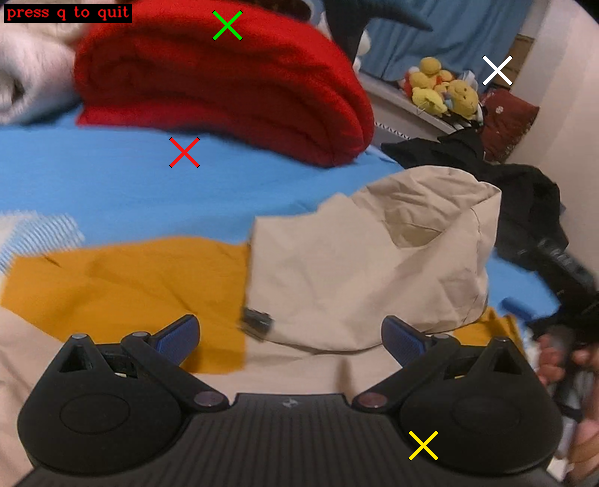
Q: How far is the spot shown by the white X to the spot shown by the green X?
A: Approximately 200.1 centimeters.
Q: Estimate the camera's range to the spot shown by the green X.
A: Depth: 28.5 centimeters.
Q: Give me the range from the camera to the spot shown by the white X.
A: I'd say 123.1 centimeters.
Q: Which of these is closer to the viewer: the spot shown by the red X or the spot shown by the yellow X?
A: Closer: the spot shown by the yellow X
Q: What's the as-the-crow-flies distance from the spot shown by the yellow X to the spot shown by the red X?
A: My estimate is 45.1 centimeters.
